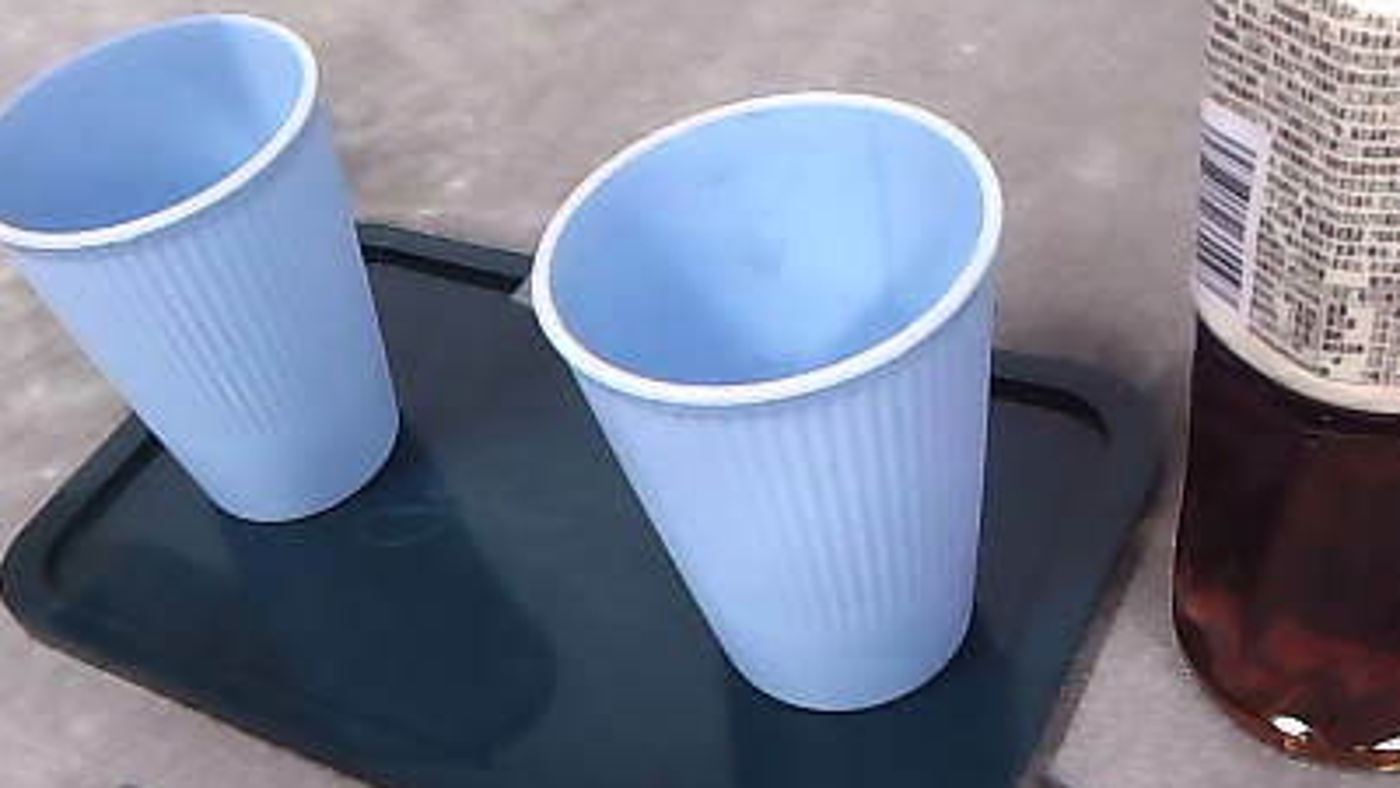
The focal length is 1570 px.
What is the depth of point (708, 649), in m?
0.348
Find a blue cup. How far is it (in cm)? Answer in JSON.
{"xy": [162, 148], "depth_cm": 38.5}
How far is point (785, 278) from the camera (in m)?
0.325
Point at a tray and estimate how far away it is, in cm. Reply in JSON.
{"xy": [474, 639], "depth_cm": 36.6}
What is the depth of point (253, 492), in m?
0.396
